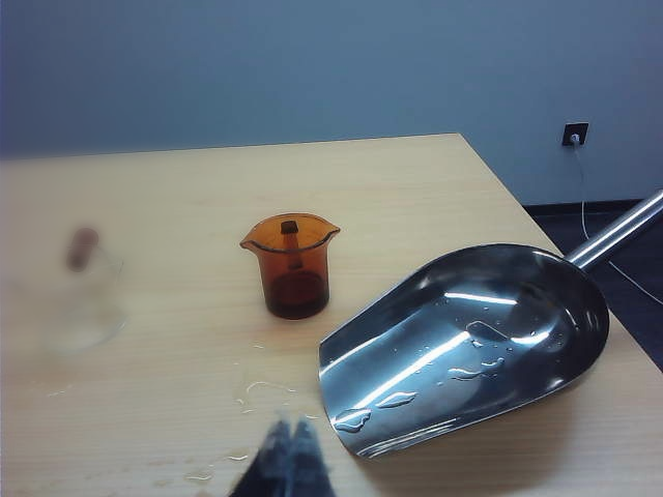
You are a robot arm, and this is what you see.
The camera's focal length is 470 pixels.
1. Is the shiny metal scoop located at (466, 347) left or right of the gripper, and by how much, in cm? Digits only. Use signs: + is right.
8.8
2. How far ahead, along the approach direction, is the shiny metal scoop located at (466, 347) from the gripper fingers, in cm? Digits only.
16.3
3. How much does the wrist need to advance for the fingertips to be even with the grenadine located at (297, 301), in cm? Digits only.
20.7
